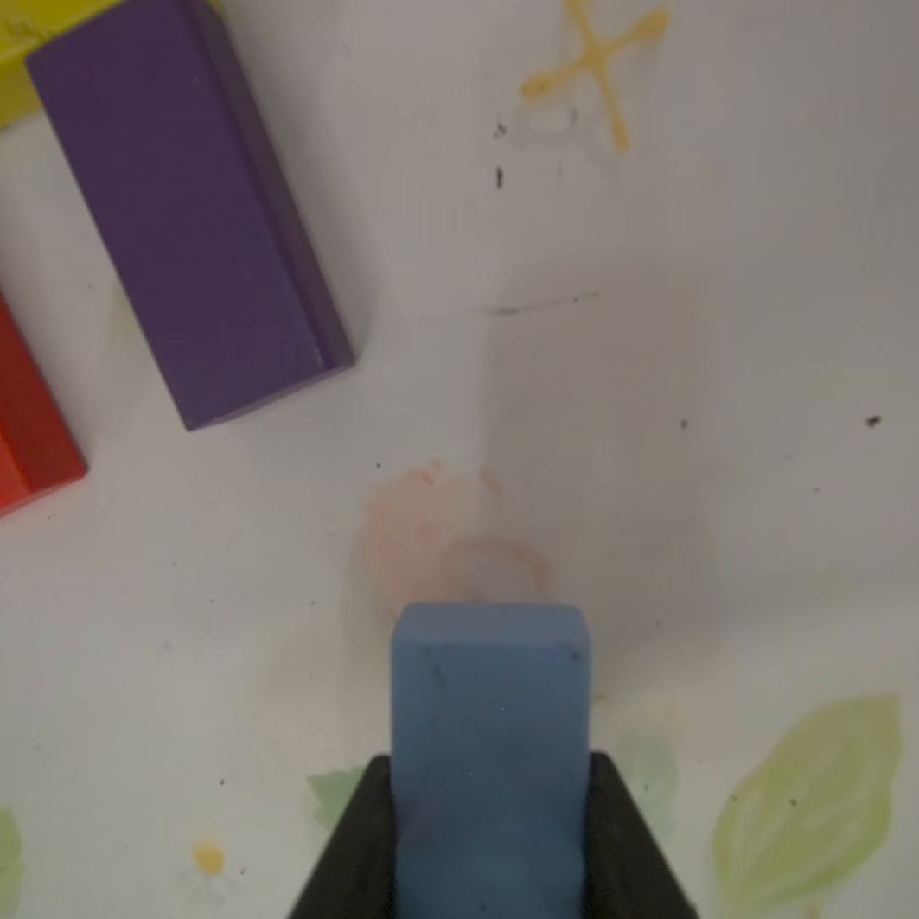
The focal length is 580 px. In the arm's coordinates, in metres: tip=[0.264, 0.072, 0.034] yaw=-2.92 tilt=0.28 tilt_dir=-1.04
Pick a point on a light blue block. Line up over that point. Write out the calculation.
Light blue block: at (490, 692)
Where the gripper would land: (492, 768)
Error right in the picture ≈ 0.001 m
Error up in the picture ≈ 0.021 m
Picture right, in the arm's axes = (cos(yaw), sin(yaw)) = (cos(-2.92), sin(-2.92)) = (-0.976, -0.220)
Picture up, in the arm's axes = (-sin(yaw), cos(yaw)) = (0.220, -0.976)
Move = error right × picture right + error up × picture up = 0.001 × (-0.976, -0.220) + 0.021 × (0.220, -0.976) = (0.004, -0.021) m
Goal = tip + move = (0.264, 0.072) + (0.004, -0.021) = (0.268, 0.051) m
Distance to move = √(0.004² + (-0.021)²) = 0.021 m
Already lined up (within 0.02 m)? 0.021 ≥ 0.02, so no
